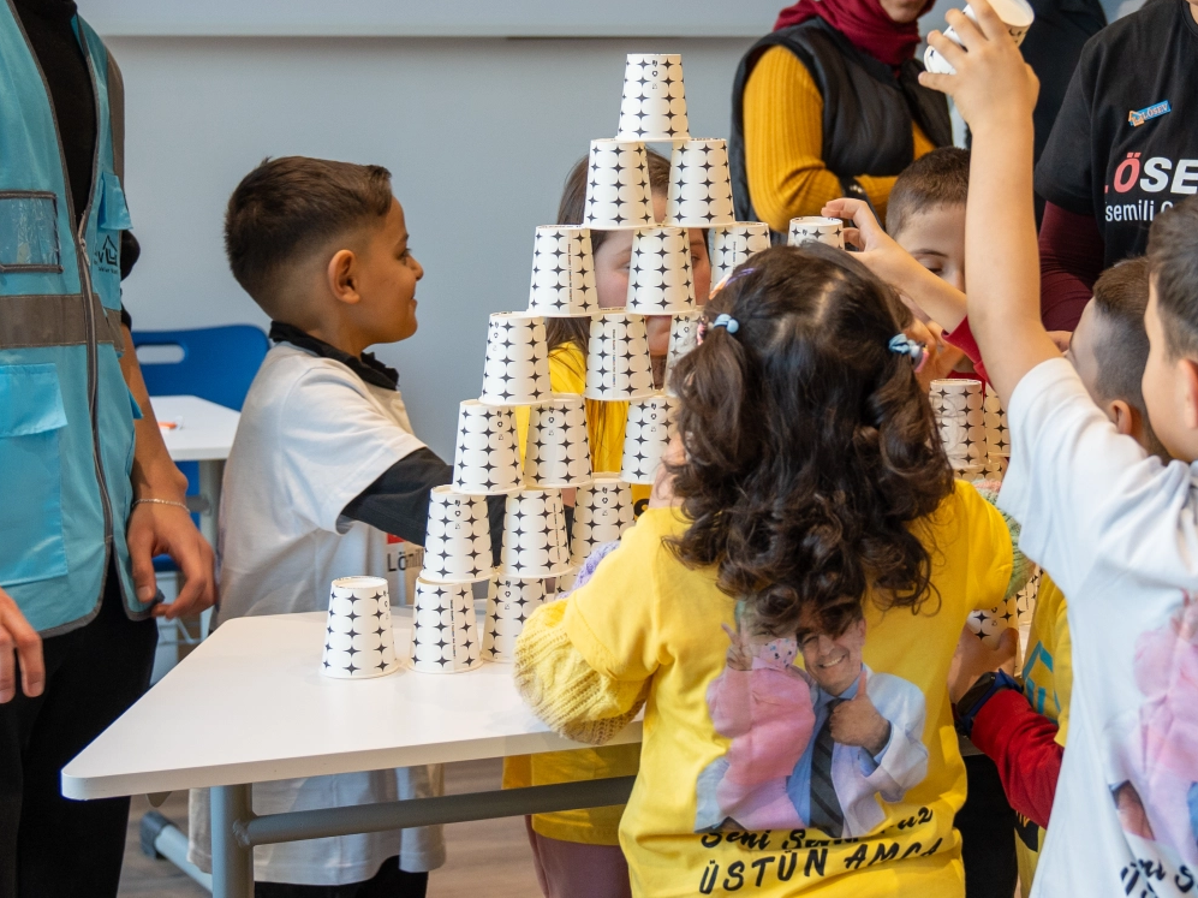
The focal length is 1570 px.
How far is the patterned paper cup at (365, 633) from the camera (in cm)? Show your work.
Endpoints: (360, 576), (360, 678)
True size ≈ 10.7 cm
Size in pixels = 678 − 576 = 102 px
Depth = focal length × true size / size in pixels = 1570 × 10.7 / 102 = 164.7 cm
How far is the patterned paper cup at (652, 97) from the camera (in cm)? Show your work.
Endpoints: (650, 53), (650, 142)
True size ≈ 11.1 cm
Size in pixels = 142 − 53 = 89 px
Depth = focal length × true size / size in pixels = 1570 × 11.1 / 89 = 195.8 cm
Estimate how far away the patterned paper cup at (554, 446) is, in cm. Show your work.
Endpoints: (558, 392), (558, 488)
True size ≈ 10.6 cm
Size in pixels = 488 − 392 = 96 px
Depth = focal length × true size / size in pixels = 1570 × 10.6 / 96 = 173.4 cm
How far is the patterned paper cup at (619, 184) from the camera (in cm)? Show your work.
Endpoints: (618, 139), (618, 229)
True size ≈ 10.8 cm
Size in pixels = 229 − 139 = 90 px
Depth = focal length × true size / size in pixels = 1570 × 10.8 / 90 = 188.4 cm
